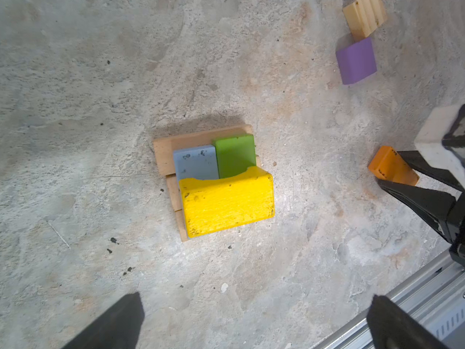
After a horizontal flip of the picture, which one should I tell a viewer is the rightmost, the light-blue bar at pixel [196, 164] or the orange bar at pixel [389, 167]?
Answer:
the light-blue bar
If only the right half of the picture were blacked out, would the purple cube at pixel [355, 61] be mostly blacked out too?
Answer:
yes
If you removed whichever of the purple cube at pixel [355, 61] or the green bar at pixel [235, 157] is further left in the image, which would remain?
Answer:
the purple cube
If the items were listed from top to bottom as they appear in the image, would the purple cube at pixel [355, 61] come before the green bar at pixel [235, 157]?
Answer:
yes
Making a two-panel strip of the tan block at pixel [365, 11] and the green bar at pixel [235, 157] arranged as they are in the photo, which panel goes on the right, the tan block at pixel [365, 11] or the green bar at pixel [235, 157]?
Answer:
the tan block
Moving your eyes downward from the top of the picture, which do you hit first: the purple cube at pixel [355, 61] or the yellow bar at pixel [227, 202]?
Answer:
the purple cube
